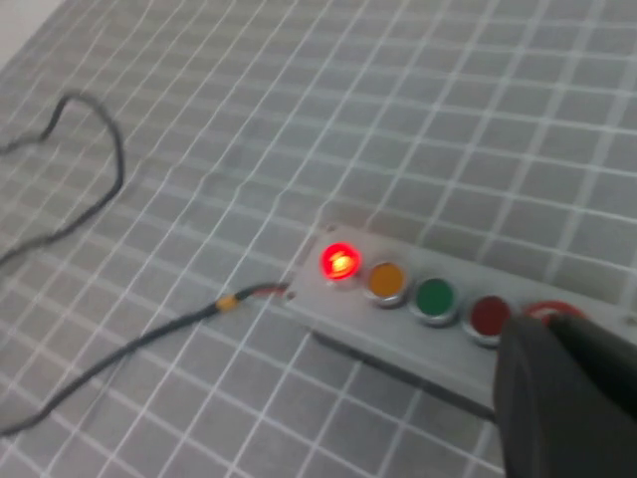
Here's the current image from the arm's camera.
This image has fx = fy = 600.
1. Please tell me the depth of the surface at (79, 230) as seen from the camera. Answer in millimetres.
approximately 644 mm
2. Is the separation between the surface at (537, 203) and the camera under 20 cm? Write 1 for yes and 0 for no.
0
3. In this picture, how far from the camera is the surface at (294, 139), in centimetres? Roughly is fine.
approximately 60 cm
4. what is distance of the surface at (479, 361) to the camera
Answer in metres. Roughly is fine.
approximately 0.33 m
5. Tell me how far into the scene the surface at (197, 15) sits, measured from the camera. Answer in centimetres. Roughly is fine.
approximately 81 cm
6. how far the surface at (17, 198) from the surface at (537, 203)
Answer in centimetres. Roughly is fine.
approximately 58 cm
